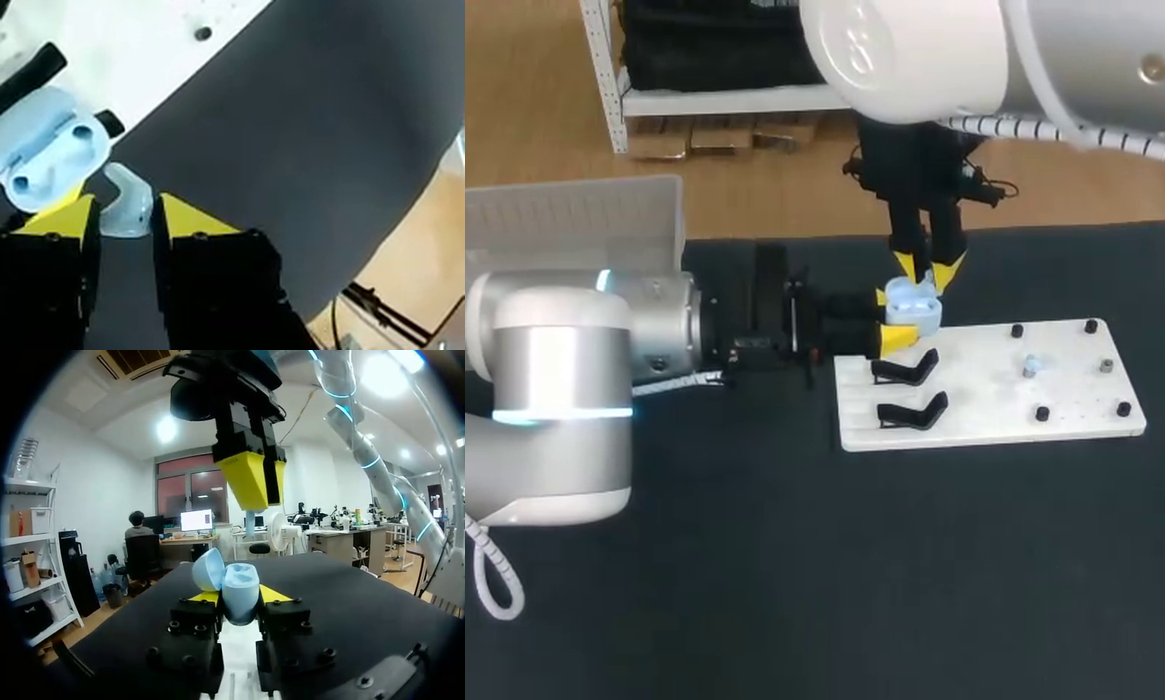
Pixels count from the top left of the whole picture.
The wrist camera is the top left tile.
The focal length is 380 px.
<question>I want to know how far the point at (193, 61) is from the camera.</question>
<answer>293 mm.</answer>
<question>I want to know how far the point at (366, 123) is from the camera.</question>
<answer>396 mm.</answer>
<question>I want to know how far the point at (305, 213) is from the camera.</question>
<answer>387 mm.</answer>
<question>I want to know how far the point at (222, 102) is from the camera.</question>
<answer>317 mm.</answer>
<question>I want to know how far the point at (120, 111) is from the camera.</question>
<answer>278 mm.</answer>
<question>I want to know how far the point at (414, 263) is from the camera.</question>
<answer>1680 mm.</answer>
